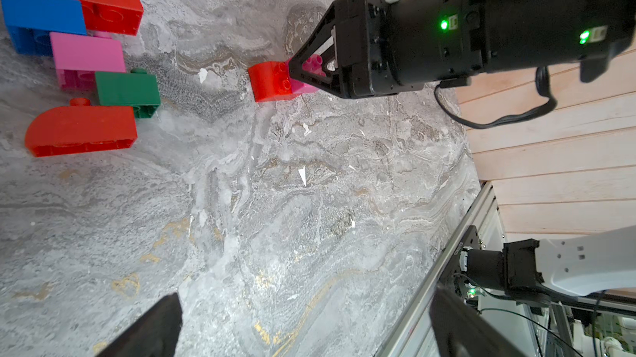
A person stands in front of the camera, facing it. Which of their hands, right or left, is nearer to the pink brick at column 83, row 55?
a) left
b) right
b
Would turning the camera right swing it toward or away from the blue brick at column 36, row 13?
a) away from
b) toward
a
